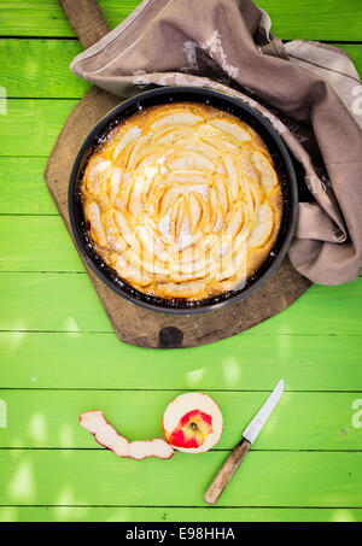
In this image, is the wooden knife handle @ <226, 471> narrower than 0.04 meters?
yes
How broad is the black round baking pan @ <219, 104>? (Unit: m) Leave out the unit.
0.260
Compute the depth of the wooden knife handle @ <226, 471> in camera coordinates. (Unit: m) Leave out the unit.
0.866
